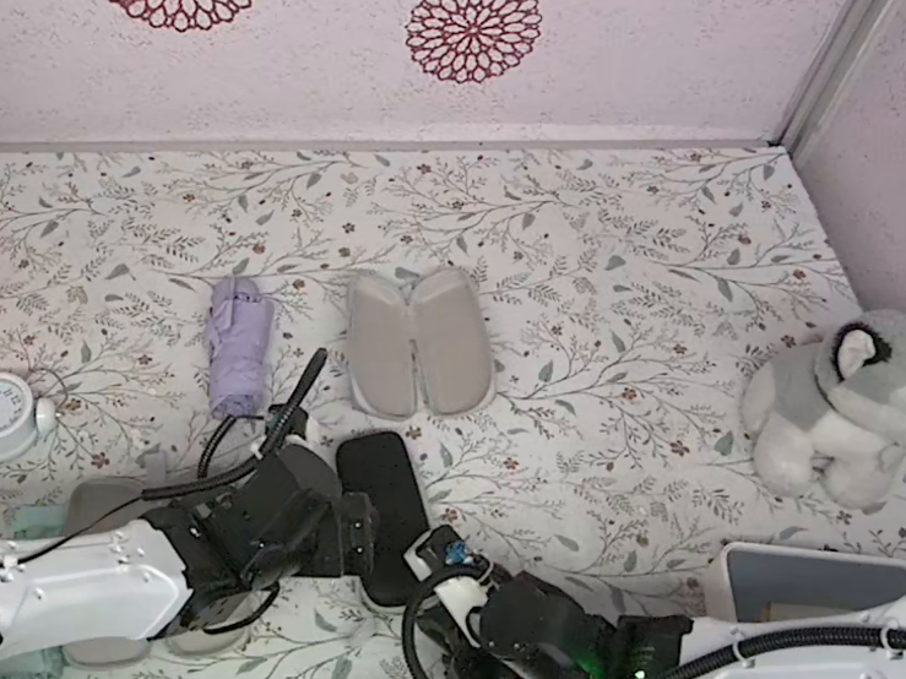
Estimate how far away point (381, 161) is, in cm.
123.4
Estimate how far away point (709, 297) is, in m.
1.090
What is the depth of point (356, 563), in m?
0.787
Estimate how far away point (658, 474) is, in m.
0.946
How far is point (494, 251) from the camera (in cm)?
113.3
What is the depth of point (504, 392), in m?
1.007
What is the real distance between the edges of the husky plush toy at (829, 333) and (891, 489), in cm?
20.4
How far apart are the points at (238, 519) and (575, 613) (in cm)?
25.2
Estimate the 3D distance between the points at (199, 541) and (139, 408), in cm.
35.9
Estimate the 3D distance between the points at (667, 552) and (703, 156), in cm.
57.1
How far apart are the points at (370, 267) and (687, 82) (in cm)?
50.6
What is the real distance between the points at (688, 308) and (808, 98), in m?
0.359
